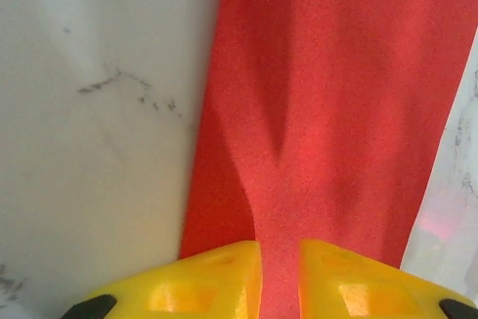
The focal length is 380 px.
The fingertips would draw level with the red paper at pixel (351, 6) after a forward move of 0.7 in.
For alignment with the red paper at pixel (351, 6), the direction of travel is right.
